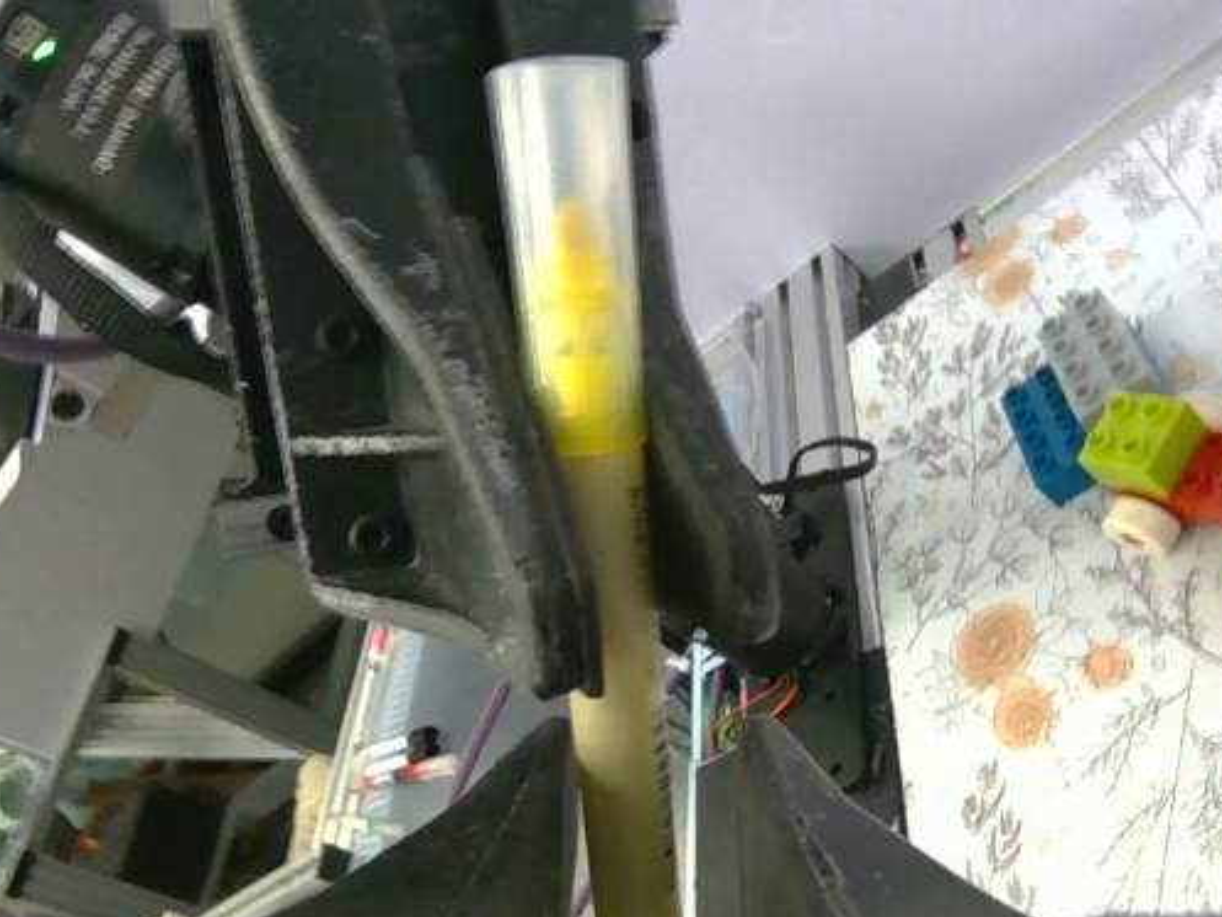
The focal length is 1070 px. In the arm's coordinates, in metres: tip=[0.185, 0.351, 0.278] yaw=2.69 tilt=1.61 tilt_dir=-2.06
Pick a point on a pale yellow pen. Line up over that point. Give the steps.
Pale yellow pen: pixel (559, 97)
Going straight down, the gripper lands at: (653, 732)
Error right in the picture ≈ 0.051 m (measured in the arm's xy plane; from this camera angle, the point appears left of the landing spot)
Error up in the picture ≈ 0.019 m
Picture right, in the arm's axes = (cos(yaw), sin(yaw)) = (cos(2.69), sin(2.69)) = (-0.900, 0.436)
Picture up, in the arm's axes = (-sin(yaw), cos(yaw)) = (-0.436, -0.900)
Move = error right × picture right + error up × picture up = 0.051 × (-0.900, 0.436) + 0.019 × (-0.436, -0.900) = (-0.054, 0.005) m
New position = tip + move = (0.185, 0.351) + (-0.054, 0.005) = (0.131, 0.356) m
Distance to move = √((-0.054)² + 0.005²) = 0.054 m
Already lined up (within 0.02 m)? 0.054 ≥ 0.02, so no
